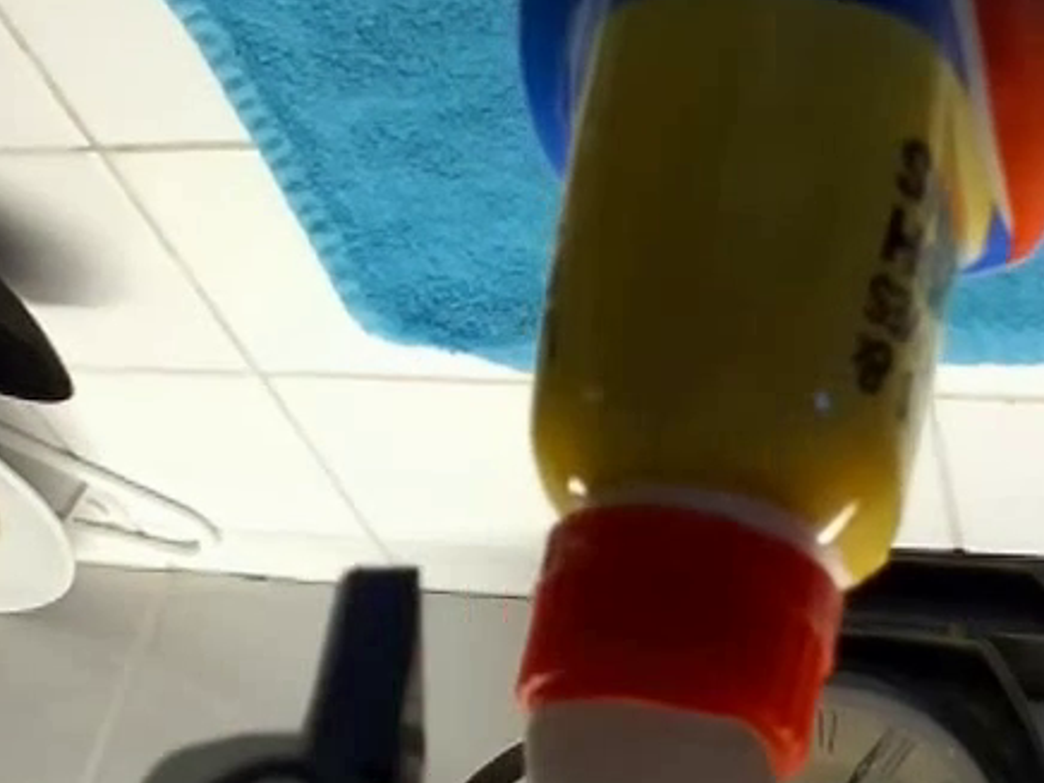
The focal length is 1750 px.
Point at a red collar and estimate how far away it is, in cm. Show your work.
Position in the image: (683, 628)
Edge pixels: (538, 588), (832, 665)
Size in the image = √((832 − 538)² + (665 − 588)²) = 304 px
Physical size ≈ 3.1 cm
Depth = focal length × physical size / size in the image = 1750 × 3.1 / 304 = 17.8 cm
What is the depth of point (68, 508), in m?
0.75
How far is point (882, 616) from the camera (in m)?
0.60
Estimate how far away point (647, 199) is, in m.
0.19
